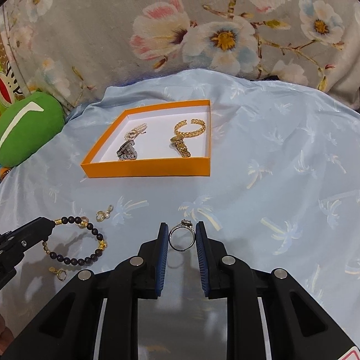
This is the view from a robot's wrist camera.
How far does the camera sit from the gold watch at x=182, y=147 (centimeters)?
26.6 centimeters.
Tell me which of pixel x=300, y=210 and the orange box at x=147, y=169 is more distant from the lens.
The orange box at x=147, y=169.
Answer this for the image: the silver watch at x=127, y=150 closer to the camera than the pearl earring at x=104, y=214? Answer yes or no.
No.
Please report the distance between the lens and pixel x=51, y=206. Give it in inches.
9.1 inches.
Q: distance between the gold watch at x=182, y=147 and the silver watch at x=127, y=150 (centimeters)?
9.5 centimeters.
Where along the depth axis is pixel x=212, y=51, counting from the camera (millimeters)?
372 millimeters.
